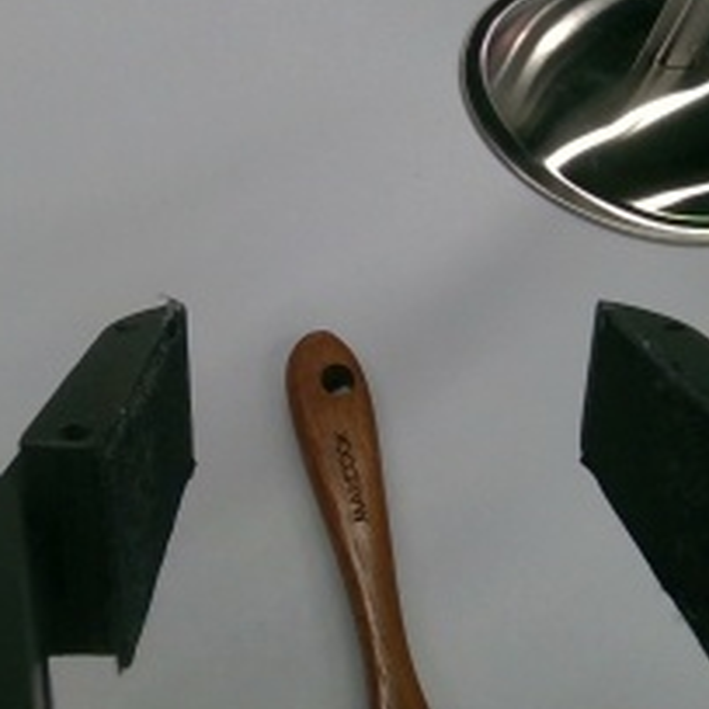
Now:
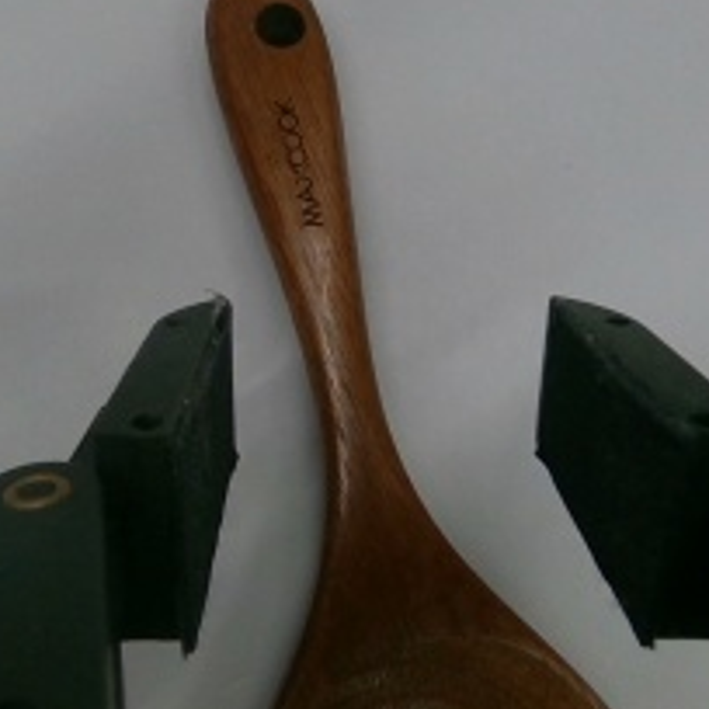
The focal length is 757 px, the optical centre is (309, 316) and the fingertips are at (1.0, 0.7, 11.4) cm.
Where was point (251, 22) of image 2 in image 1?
[318, 377]
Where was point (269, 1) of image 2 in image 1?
[330, 363]
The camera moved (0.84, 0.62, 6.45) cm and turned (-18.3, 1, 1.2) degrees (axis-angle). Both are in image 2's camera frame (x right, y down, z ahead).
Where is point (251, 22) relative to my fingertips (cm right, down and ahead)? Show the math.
Same point in image 1: (318, 377)
Lens distortion: small
With the camera's turn undone = (318, 377) rotated by (18.3, -1, -1.2) degrees = (303, 132)
Disparity in y = 132 - 22 = 110 px
Pixels from centre = 132 - 316 = -184 px
Depth = (focal length × move down - pixels from centre × move ahead) / disparity = (757 × 0.62 - (-184) × 6.45) / 110 = (469.34 - (-1186.8)) / 110 = 1656.14 / 110 = 15.1 cm
Right of the camera = (x - centre x) × depth / focal length = (251 - 309) × 15.1 / 757 = -1.2 cm
Down from the camera = (y - centre y) × depth / focal length = (22 - 316) × 15.1 / 757 = -5.9 cm
Offset = (right, down, depth) - fingertips = (-1.2, -5.9, 15.1) - (1.0, 0.7, 11.4) = (-2.2, -6.6, 3.7) cm
If I closed now, would that point be between the fingertips? no
